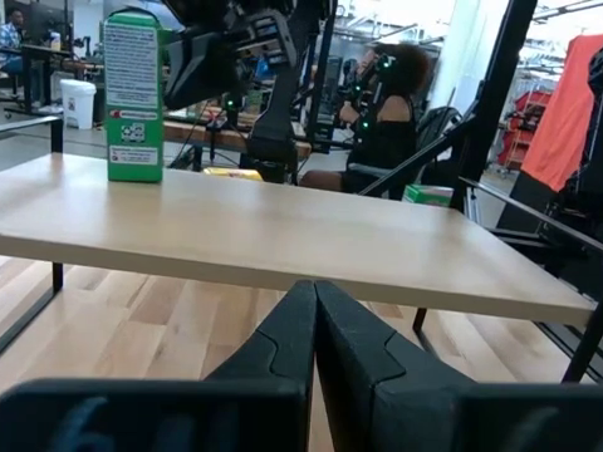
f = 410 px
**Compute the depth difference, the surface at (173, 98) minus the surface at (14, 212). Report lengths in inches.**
6.3

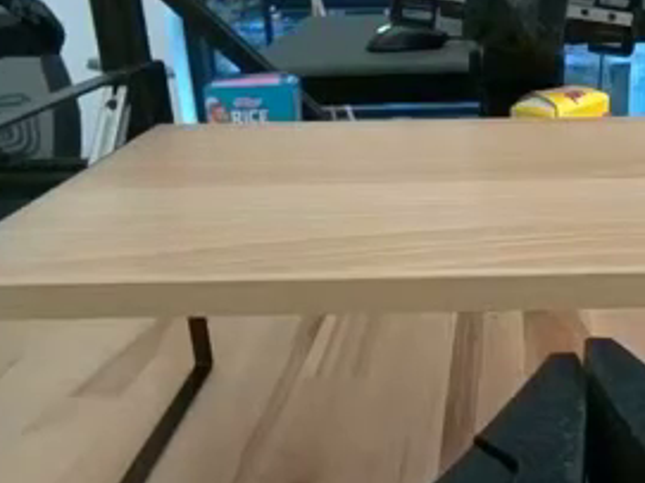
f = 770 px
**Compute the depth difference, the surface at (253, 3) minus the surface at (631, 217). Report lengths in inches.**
133.2

